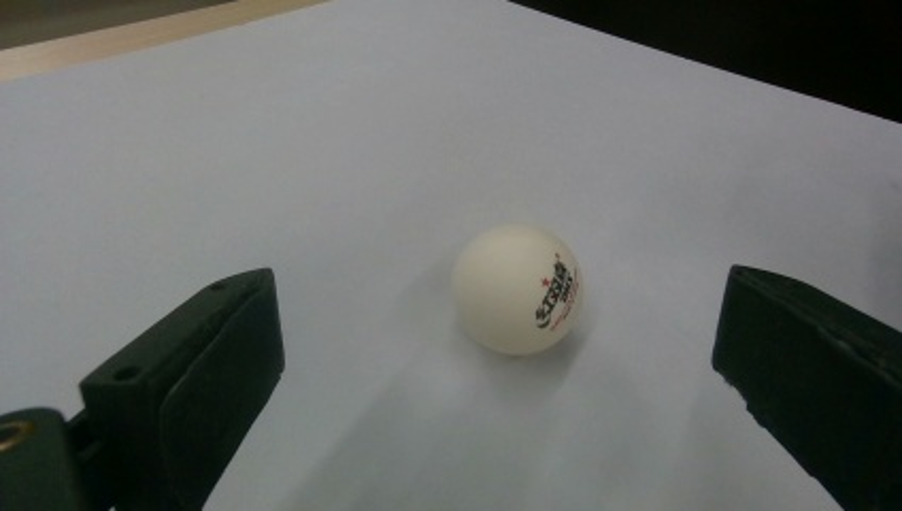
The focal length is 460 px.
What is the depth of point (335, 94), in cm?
26.0
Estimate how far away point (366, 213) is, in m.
0.192
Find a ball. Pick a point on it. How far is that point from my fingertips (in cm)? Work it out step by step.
Where the fingertips would meet: at (490, 286), depth ~ 11.4 cm
Ball: at (518, 288), depth ~ 12.5 cm
Forward = object depth - fingertip depth = 12.5 - 11.4 = 1.1 cm
Right of the fingertips ~ 0.8 cm
Down from the fingertips ~ 0.1 cm
Straight-line distance = sqrt(forward**2 + right**2 + down**2) = sqrt(1.1**2 + 0.8**2 + 0.1**2) = 1.4 cm
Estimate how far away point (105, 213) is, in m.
0.180
